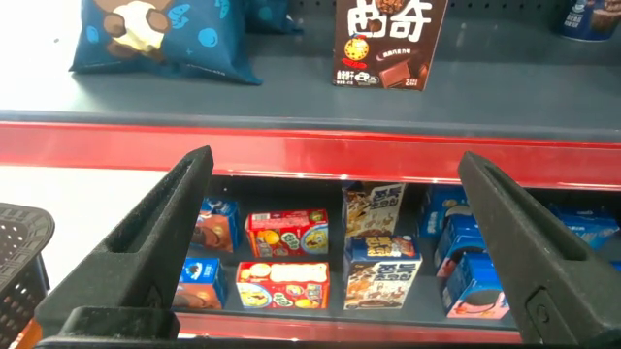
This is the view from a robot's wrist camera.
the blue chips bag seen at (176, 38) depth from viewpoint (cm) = 28.6
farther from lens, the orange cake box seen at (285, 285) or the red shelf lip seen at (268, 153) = orange cake box
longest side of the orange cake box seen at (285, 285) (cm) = 15.3
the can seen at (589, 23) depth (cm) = 39.4
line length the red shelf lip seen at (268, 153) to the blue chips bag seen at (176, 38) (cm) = 13.5
